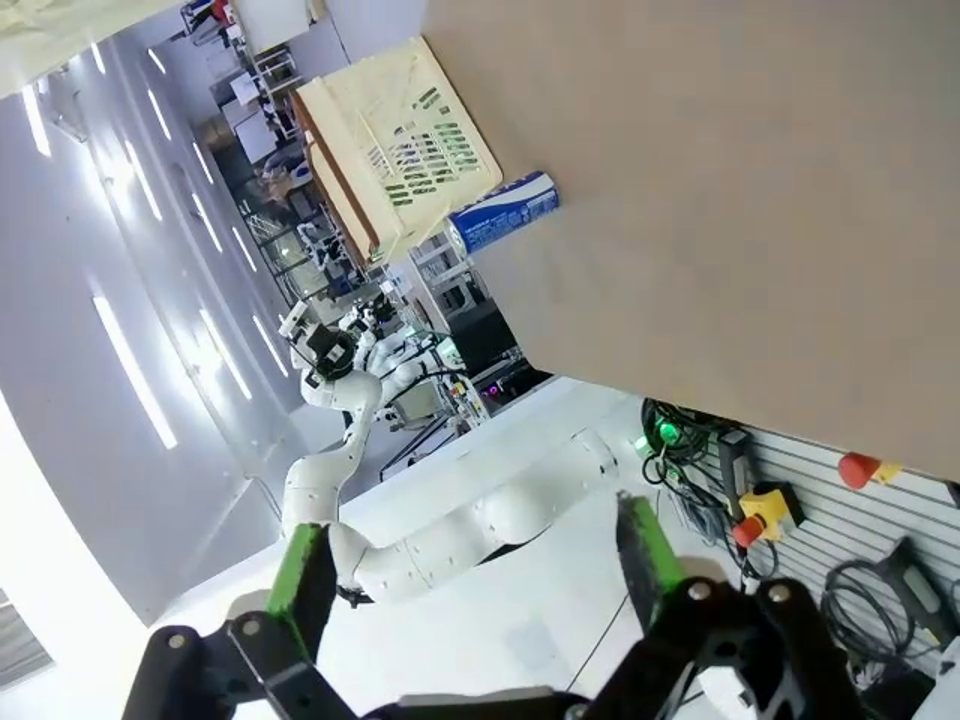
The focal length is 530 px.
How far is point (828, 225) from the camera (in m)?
0.282
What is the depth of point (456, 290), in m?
4.107
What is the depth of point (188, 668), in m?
0.080
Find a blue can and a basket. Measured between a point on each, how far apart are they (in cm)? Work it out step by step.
Blue can: pixel (531, 195), depth ≈ 58.6 cm
Basket: pixel (408, 158), depth ≈ 68.1 cm
Difference in the image plane ≈ 17.9 cm
Depth difference = 68.1 − 58.6 = 9.5 cm
Straight-line distance = √(difference in the image plane² + depth difference²) = √(17.9² + 9.5²) = 20.3 cm
